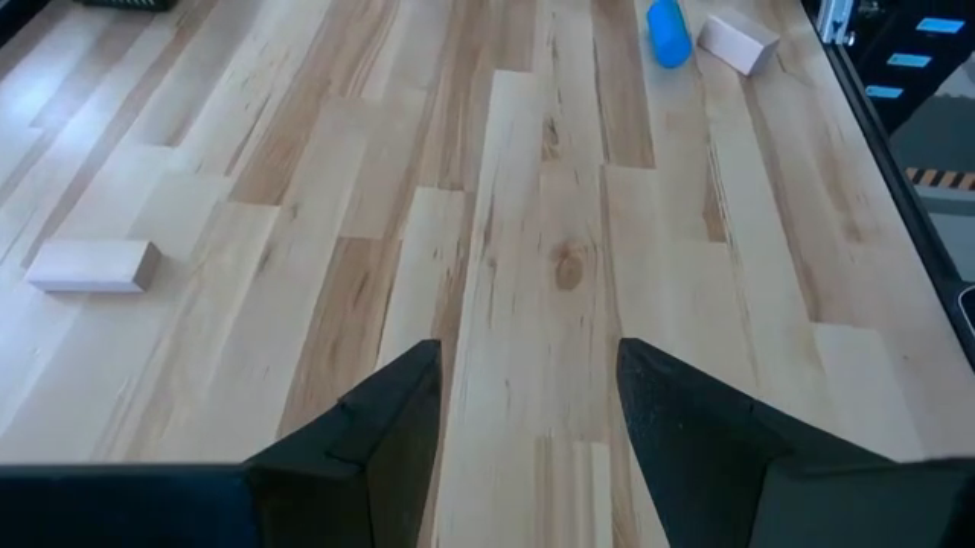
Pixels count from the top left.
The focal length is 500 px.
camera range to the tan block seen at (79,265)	29 centimeters
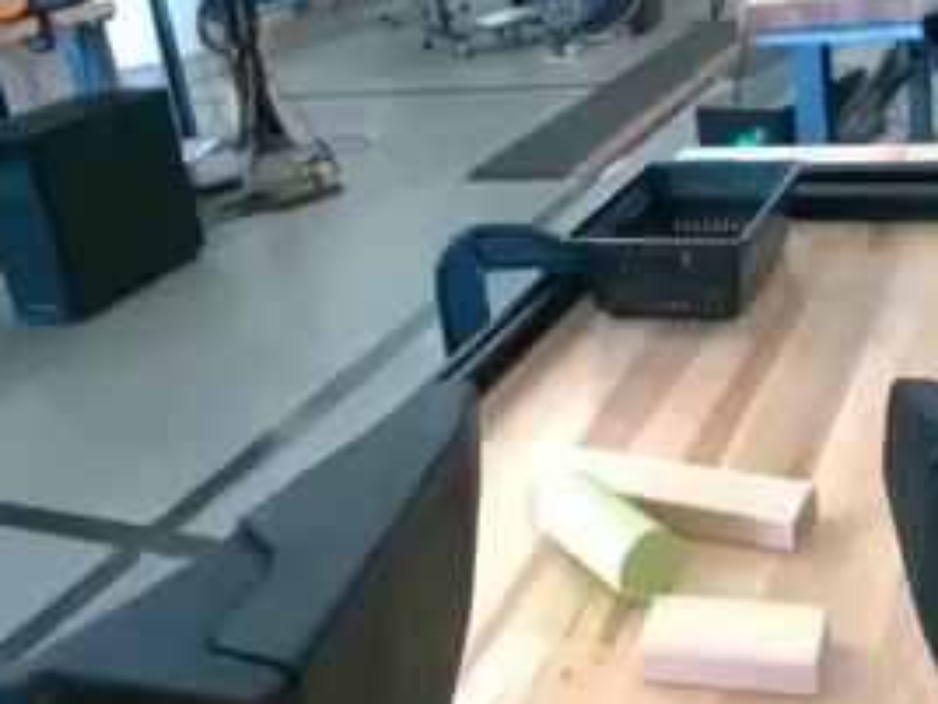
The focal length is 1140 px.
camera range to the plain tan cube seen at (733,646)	37 centimeters
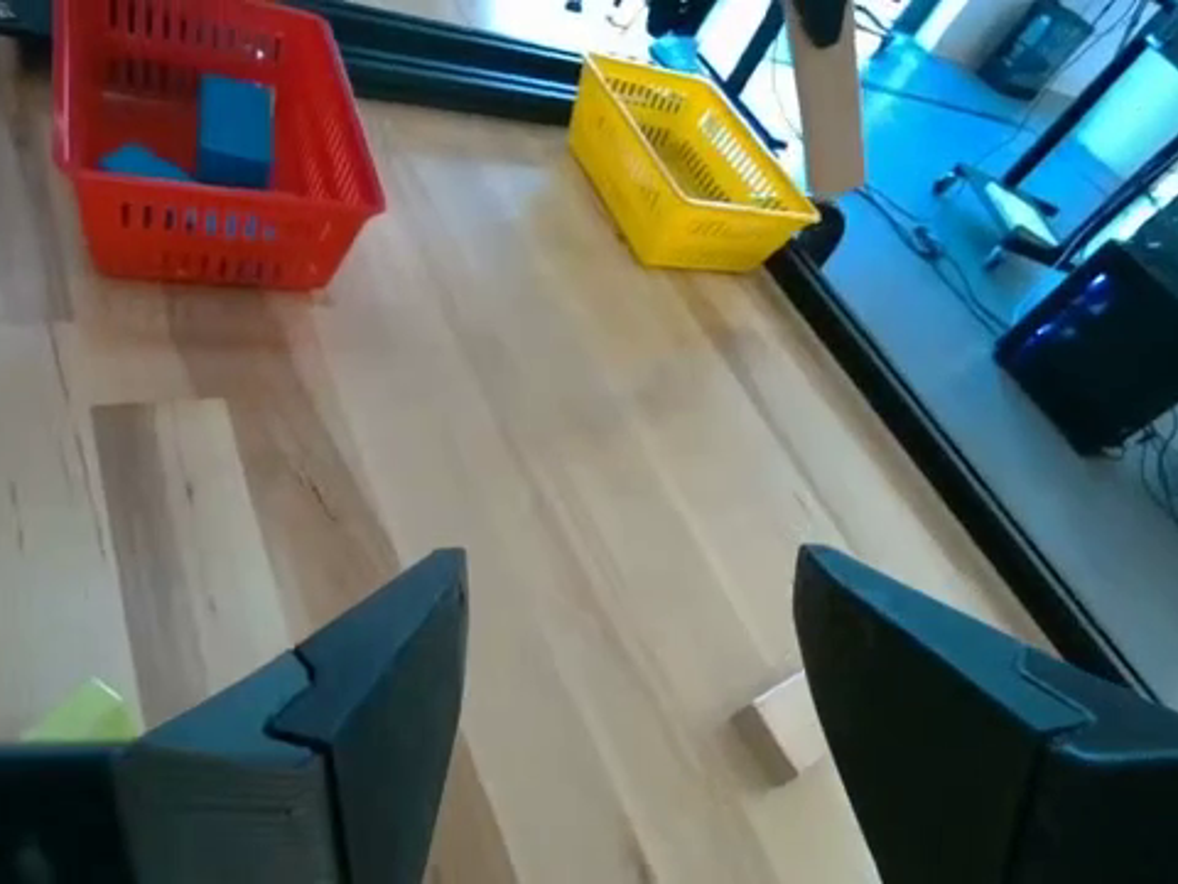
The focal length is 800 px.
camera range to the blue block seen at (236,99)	36 centimeters
